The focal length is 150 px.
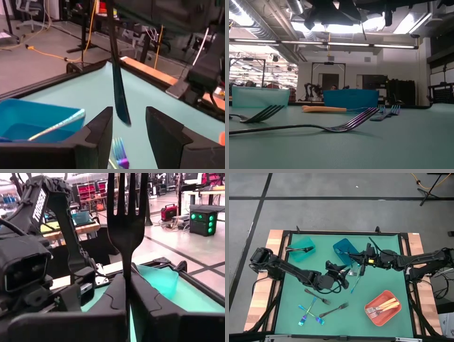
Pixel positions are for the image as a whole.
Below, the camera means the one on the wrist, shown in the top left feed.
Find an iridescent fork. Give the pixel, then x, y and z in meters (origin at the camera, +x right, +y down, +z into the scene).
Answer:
(57,126), at (-0.114, 0.088, 0.315)

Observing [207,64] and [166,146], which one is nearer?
[166,146]

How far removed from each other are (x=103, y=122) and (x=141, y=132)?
0.339 m

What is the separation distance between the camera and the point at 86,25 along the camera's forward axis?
3.006m

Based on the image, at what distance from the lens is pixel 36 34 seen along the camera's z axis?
3.757 meters

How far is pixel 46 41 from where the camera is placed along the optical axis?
11.348 ft

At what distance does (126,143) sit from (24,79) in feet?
7.140

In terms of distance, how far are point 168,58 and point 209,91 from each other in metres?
3.261

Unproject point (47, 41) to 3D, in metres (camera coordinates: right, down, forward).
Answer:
(-1.474, -0.985, 3.463)

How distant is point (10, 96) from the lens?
0.415 m

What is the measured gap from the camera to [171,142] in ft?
0.222

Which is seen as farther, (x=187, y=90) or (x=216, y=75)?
(x=187, y=90)

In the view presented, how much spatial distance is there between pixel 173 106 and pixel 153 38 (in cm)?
188.6

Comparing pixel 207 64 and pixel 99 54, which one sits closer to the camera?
pixel 207 64

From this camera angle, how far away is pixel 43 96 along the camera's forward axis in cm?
46.1

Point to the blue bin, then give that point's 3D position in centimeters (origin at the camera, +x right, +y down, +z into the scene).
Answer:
(15,123), at (-23.2, 9.2, 36.1)

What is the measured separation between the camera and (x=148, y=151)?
34.7 centimetres

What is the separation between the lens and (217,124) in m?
0.443

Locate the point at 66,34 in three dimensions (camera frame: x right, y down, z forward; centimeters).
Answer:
(-123.1, -134.5, 407.0)
